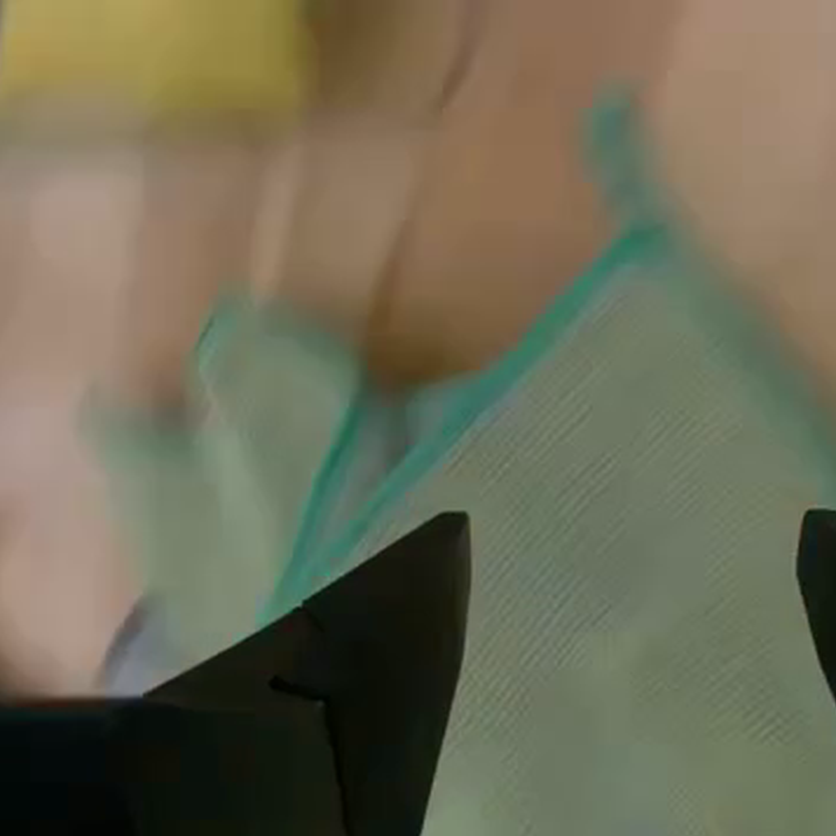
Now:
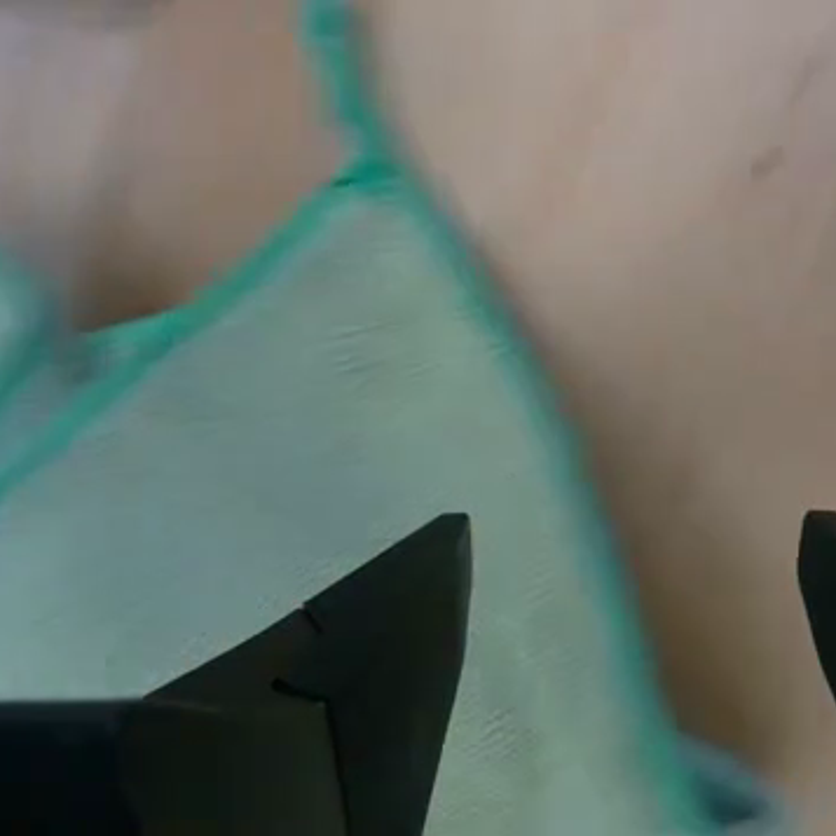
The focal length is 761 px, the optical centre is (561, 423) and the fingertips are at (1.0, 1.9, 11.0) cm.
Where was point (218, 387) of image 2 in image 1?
[523, 443]
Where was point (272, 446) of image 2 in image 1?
[567, 491]
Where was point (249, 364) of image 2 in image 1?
[546, 419]
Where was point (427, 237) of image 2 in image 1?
[699, 292]
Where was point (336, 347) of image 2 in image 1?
[619, 396]
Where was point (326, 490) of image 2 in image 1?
[613, 529]
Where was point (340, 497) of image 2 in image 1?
[625, 534]
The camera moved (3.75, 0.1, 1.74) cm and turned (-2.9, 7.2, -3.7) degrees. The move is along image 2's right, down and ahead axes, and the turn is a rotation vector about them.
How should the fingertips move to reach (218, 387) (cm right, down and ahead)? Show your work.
In image 1: (523, 443)
Lens distortion: small
Corrected for the turn = (523, 443) rotated by (2.9, -7.2, 3.7) degrees = (426, 399)
Parallax in x = 426 - 218 = 208 px
Pixels from centre = 426 - 561 = -135 px
Depth = (focal length · move right - pixels from centre · move ahead) / parallax = (761 · 3.75 - (-135) · 1.74) / 208 = (2853.75 - (-234.9)) / 208 = 3088.65 / 208 = 14.8 cm
Right of the camera = (x - centre x) · depth / focal length = (218 - 561) · 14.8 / 761 = -6.7 cm
Down from the camera = (y - centre y) · depth / focal length = (387 - 423) · 14.8 / 761 = -0.7 cm
Offset = (right, down, depth) - fingertips = (-6.7, -0.7, 14.8) - (1.0, 1.9, 11.0) = (-7.7, -2.6, 3.8) cm
Would the fingertips close on that exact spot? no
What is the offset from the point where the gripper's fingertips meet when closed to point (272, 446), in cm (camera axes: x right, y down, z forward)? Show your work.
In image 1: (567, 491)
Lens distortion: small
Corrected for the turn = (567, 491) rotated by (2.9, -7.2, 3.7) degrees = (468, 450)
Parallax in x = 468 - 272 = 196 px
Pixels from centre = 468 - 561 = -93 px
Depth = (focal length · move right - pixels from centre · move ahead) / parallax = (761 · 3.75 - (-93) · 1.74) / 196 = (2853.75 - (-161.82)) / 196 = 3015.57 / 196 = 15.4 cm
Right of the camera = (x - centre x) · depth / focal length = (272 - 561) · 15.4 / 761 = -5.8 cm
Down from the camera = (y - centre y) · depth / focal length = (446 - 423) · 15.4 / 761 = 0.5 cm
Offset = (right, down, depth) - fingertips = (-5.8, 0.5, 15.4) - (1.0, 1.9, 11.0) = (-6.8, -1.4, 4.4) cm
Would the fingertips close on that exact spot? no
